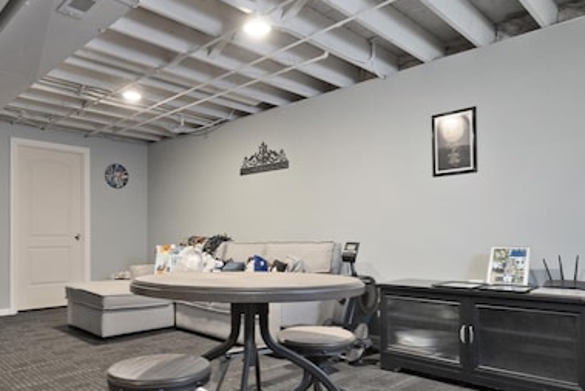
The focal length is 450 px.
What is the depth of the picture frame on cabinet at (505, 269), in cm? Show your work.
Opposite edges: (487, 266), (529, 267)
True span ≈ 30.1 cm
Apparent span = √((529 − 487)² + (267 − 266)²) = 42 px
Depth = focal length × true span / apparent span = 450 × 30.1 / 42 = 322.5 cm
